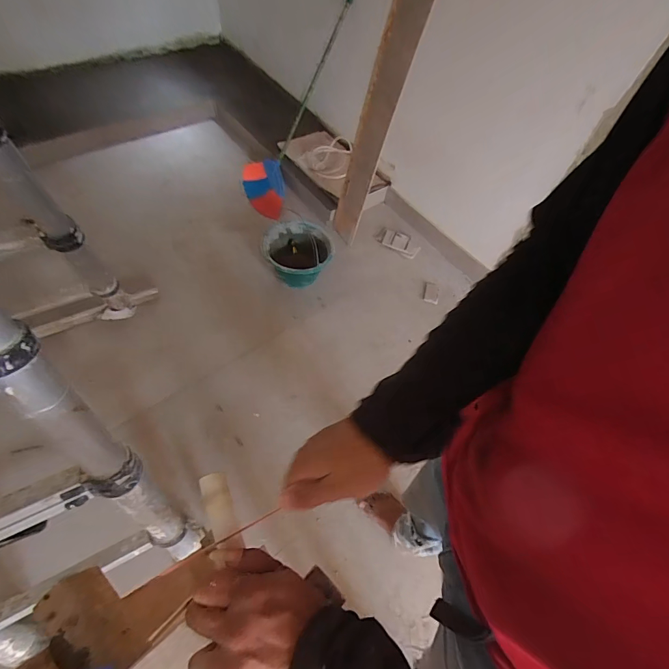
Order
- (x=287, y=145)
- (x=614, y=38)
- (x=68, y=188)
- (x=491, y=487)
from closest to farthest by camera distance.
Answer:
(x=491, y=487) → (x=614, y=38) → (x=68, y=188) → (x=287, y=145)

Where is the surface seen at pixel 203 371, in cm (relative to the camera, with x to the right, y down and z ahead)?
(-47.1, 13.2, 131.7)

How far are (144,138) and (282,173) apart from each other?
1.048 metres

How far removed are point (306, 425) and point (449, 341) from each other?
100.1 cm

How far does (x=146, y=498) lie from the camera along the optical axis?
703 millimetres

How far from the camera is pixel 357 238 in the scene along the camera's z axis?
1.719 m

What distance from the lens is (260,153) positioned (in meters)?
2.108

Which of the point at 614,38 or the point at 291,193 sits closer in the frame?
the point at 614,38

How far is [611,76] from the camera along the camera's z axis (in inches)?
44.51

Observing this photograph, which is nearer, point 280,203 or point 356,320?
point 356,320

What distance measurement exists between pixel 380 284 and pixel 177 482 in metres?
1.091

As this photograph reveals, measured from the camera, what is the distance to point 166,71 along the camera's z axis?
7.019 ft

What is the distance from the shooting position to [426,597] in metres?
1.018

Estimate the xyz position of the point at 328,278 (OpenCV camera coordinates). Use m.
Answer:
(-0.027, -0.244, 1.593)

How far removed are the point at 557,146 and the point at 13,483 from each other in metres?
2.102

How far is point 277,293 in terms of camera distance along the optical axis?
1.503 m

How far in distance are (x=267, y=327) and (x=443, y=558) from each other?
3.593ft

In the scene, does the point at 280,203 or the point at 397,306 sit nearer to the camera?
the point at 397,306

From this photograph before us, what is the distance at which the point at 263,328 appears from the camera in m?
1.427

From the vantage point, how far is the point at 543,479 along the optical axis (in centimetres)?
22.6

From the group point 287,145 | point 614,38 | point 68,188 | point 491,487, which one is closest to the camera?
point 491,487

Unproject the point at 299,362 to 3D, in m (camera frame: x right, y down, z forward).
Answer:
(-0.134, 0.109, 1.410)

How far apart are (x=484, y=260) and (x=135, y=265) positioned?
1526mm
